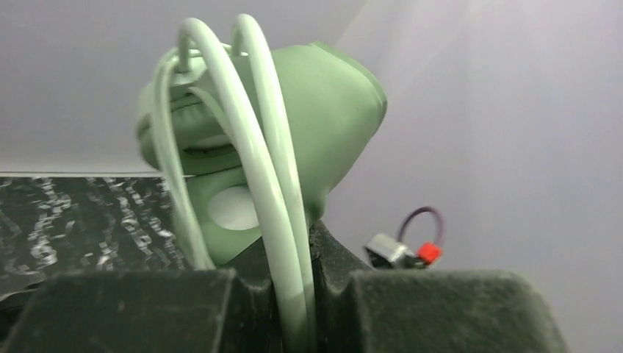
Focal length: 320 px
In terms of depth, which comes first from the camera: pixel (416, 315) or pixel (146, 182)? pixel (416, 315)
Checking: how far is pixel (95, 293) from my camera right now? 1.3in
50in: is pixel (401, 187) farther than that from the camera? no
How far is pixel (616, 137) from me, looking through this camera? 20.3in
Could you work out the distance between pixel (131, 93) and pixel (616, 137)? 34.9in
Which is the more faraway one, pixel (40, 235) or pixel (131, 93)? pixel (131, 93)
